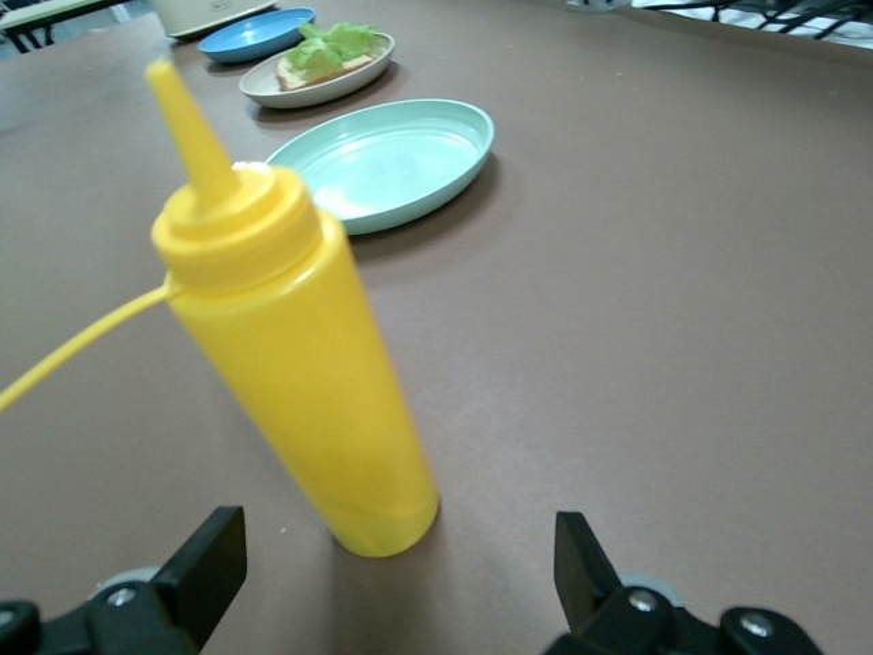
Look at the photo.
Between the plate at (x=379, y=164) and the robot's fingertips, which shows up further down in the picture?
In the picture, the robot's fingertips appear further down.

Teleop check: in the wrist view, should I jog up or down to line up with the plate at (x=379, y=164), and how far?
Jog 167 millimetres up.

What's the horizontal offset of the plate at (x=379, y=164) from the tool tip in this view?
Roughly 38 millimetres to the left.

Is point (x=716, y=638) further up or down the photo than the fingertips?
Point (x=716, y=638) is further down in the photo.

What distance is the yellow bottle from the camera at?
I'd say 119 millimetres.

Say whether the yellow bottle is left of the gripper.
yes

